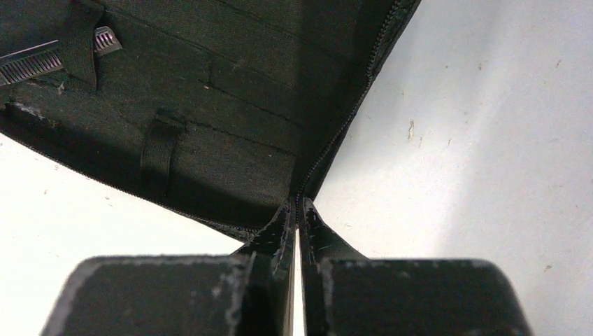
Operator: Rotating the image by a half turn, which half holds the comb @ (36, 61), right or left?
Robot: right
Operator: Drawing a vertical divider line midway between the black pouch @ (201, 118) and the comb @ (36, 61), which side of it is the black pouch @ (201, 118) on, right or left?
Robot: right
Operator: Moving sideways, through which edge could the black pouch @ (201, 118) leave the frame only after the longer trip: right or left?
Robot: right
